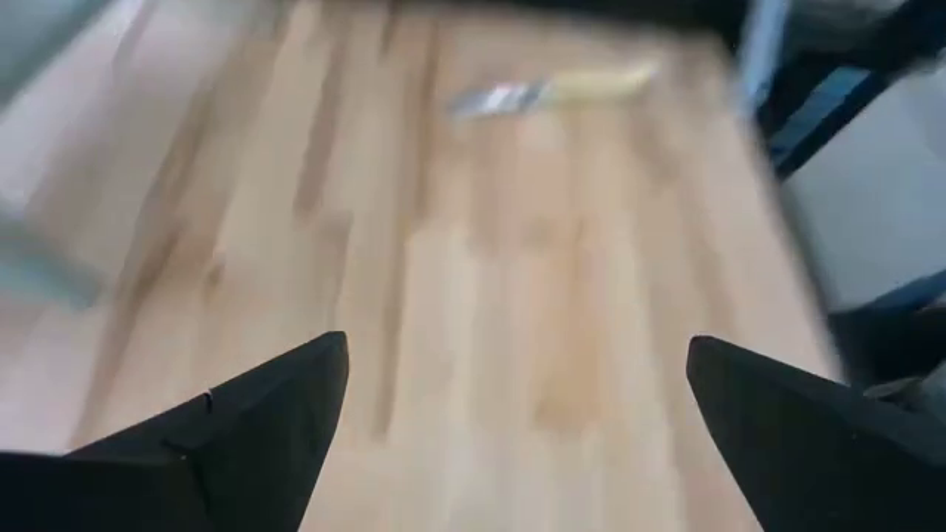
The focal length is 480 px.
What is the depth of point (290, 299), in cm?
32.2
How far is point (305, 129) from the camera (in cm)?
39.6
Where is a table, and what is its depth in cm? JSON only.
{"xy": [516, 368], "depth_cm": 32.1}
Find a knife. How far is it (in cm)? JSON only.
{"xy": [555, 90], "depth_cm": 45.8}
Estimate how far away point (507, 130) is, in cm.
42.9
